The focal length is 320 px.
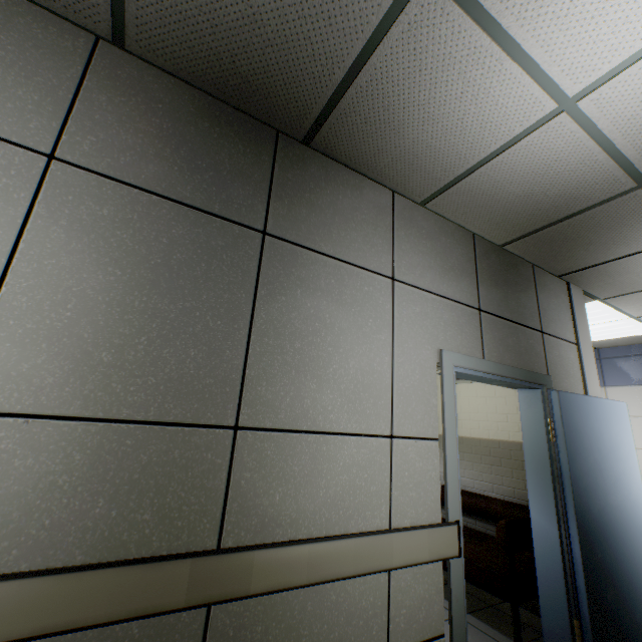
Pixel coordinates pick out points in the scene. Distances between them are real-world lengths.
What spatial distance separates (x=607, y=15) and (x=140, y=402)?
2.42 meters

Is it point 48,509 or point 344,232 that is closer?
point 48,509

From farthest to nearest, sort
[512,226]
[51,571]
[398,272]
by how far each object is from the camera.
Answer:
[512,226]
[398,272]
[51,571]

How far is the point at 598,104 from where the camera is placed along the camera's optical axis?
1626mm

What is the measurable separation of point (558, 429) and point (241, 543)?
264cm

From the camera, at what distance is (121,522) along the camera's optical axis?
1.17 metres

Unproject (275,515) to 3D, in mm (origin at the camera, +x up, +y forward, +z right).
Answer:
(-872, 1441, -205)

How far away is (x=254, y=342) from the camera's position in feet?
5.15

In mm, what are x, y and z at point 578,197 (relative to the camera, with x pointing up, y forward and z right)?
(869, 2252, 1805)

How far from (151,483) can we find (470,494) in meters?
3.93

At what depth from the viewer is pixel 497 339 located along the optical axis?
8.57 ft

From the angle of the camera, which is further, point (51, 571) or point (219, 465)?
point (219, 465)

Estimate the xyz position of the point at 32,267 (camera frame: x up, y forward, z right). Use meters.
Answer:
(0.20, 1.20, -1.08)

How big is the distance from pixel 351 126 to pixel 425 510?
2.26 m

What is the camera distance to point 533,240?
2.79 m

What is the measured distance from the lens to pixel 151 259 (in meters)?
1.42

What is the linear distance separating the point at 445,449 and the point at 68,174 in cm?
241

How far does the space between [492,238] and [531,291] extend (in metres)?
0.73

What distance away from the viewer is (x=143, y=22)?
56.2 inches

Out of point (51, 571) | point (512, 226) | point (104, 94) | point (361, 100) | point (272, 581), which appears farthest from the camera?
point (512, 226)

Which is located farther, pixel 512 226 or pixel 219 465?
pixel 512 226

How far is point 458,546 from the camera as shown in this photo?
1.87 meters

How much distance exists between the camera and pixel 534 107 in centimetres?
167
